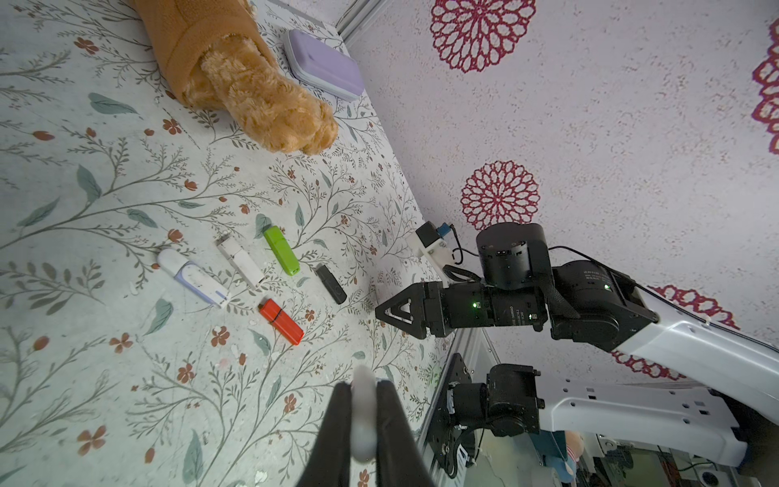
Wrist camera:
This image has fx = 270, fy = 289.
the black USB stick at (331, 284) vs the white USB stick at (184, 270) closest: the white USB stick
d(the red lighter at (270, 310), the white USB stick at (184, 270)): 8.9 cm
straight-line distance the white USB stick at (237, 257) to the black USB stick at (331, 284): 13.0 cm
